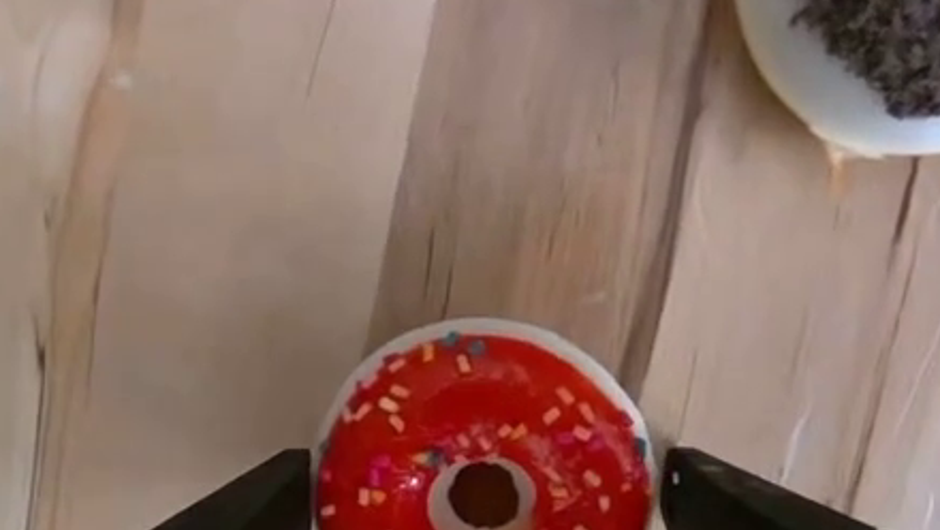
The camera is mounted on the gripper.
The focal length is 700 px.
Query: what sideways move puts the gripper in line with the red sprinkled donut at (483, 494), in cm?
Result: left: 0.2
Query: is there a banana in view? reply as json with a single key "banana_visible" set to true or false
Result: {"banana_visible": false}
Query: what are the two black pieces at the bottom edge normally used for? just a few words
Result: gripping and picking things up
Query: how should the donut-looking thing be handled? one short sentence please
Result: hold it gently by its outer sides so you don't squash it or smudge the top.
